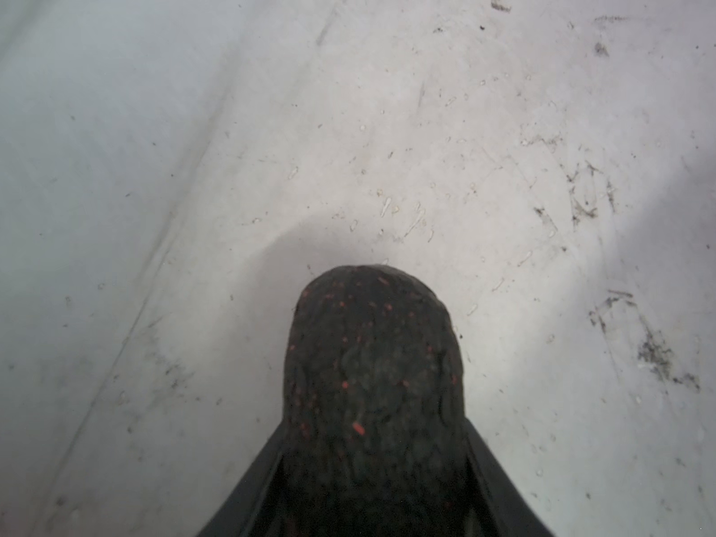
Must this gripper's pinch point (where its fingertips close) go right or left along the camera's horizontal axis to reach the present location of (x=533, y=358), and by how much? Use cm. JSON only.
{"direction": "right", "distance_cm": 6.3}

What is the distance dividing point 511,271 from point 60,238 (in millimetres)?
172

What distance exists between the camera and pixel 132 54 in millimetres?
135

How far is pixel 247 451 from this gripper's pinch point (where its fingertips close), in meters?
0.04

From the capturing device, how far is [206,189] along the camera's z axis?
0.404ft

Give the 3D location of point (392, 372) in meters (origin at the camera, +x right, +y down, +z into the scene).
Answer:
(0.008, 0.022, 0.067)

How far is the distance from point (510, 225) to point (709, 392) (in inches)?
3.89

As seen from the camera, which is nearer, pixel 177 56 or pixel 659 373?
pixel 659 373

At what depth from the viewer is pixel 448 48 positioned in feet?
0.46

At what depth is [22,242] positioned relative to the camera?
0.385 ft

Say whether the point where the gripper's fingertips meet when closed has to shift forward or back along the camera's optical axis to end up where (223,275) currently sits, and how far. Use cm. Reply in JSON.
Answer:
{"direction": "forward", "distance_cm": 2.2}

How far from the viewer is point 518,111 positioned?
13.6 centimetres

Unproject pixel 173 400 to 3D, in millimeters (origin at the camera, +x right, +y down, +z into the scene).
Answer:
(-62, 42, 107)

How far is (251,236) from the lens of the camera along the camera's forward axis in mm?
120

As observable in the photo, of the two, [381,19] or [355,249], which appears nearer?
[355,249]

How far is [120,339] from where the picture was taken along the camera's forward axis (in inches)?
4.38

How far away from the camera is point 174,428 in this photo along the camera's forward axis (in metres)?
0.11

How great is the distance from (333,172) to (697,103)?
0.19 metres

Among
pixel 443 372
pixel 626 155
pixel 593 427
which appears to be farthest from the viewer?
pixel 626 155

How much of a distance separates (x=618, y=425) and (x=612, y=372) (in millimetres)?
18

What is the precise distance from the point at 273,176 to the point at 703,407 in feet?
0.63

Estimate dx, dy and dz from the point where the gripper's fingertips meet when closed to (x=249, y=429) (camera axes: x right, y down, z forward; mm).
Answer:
(-42, 2, 11)

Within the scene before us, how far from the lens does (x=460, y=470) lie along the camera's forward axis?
0.225ft

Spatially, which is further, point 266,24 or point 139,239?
point 266,24

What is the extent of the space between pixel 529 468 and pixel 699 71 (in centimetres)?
20.4

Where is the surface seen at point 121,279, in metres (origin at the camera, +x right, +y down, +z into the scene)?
(-0.085, 0.004, 0.115)

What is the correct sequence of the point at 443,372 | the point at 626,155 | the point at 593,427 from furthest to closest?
the point at 626,155, the point at 593,427, the point at 443,372
